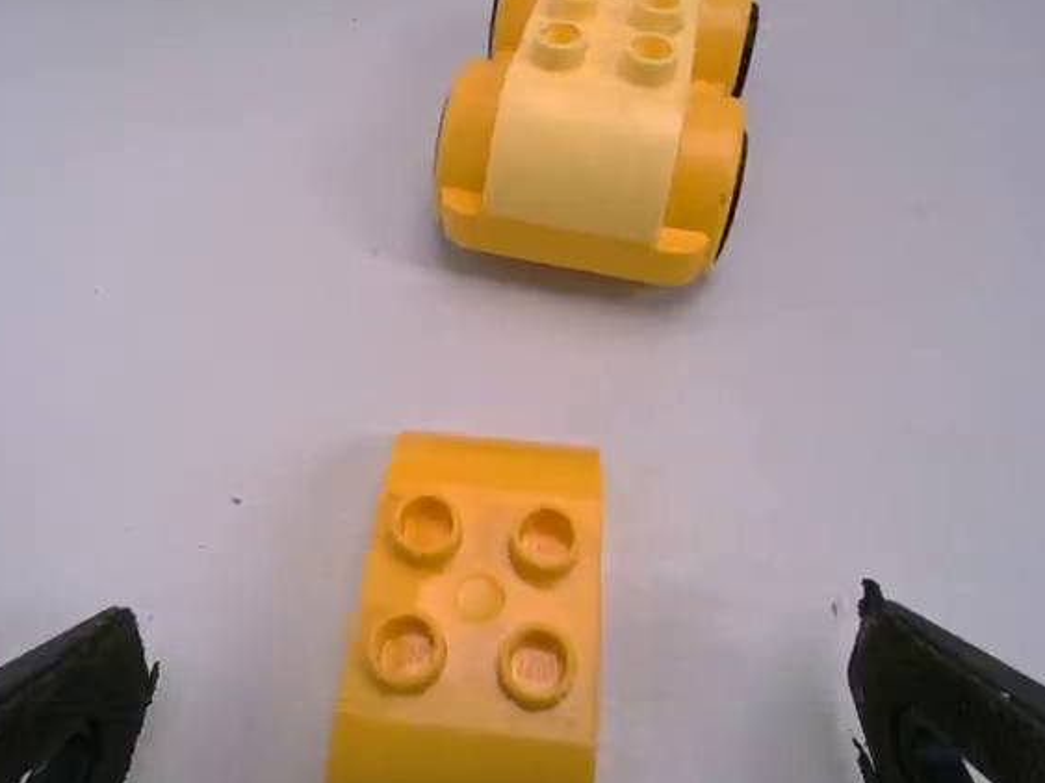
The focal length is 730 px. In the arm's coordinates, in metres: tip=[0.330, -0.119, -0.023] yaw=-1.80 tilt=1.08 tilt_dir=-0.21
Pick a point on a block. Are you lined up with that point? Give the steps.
Block: at (481, 607)
Going straight down, the gripper lands at: (500, 644)
Error right in the picture ≈ -0.003 m
Error up in the picture ≈ 0.002 m
Picture right, in the arm's axes = (cos(yaw), sin(yaw)) = (cos(-1.80), sin(-1.80)) = (-0.227, -0.974)
Picture up, in the arm's axes = (-sin(yaw), cos(yaw)) = (0.974, -0.227)
Move = error right × picture right + error up × picture up = -0.003 × (-0.227, -0.974) + 0.002 × (0.974, -0.227) = (0.003, 0.002) m
Goal = tip + move = (0.330, -0.119) + (0.003, 0.002) = (0.333, -0.117) m
Length of the move = √(0.003² + 0.002²) = 0.004 m
Lined up (within 0.02 m)? 0.004 < 0.02, so yes
